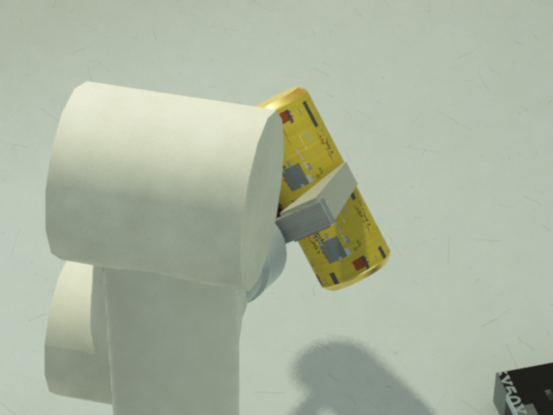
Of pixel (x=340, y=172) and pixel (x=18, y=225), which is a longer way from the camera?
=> pixel (x=18, y=225)
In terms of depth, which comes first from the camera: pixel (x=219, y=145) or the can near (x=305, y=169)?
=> pixel (x=219, y=145)
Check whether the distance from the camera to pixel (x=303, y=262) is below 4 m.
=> yes
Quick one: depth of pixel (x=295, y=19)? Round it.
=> approximately 1.8 m
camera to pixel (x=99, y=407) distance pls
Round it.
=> approximately 1.5 m
